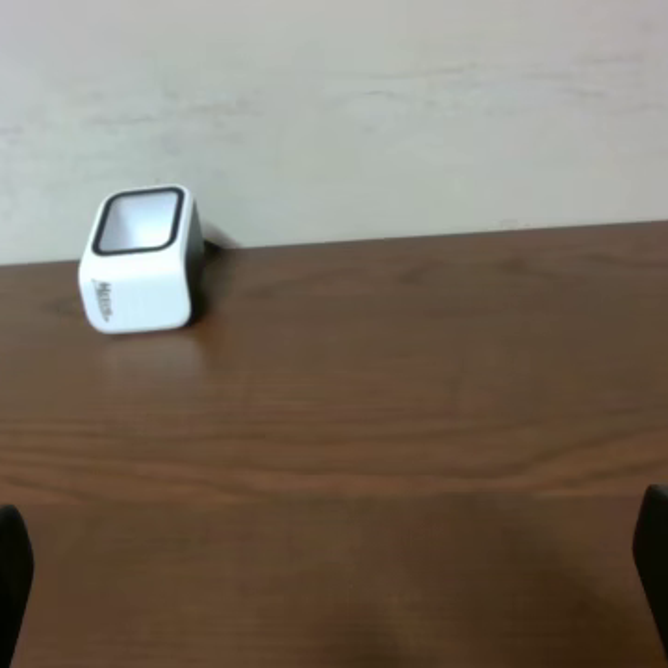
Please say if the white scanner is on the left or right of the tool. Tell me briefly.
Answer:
Hmm, left.
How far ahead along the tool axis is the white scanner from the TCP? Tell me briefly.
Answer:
37.3 centimetres.
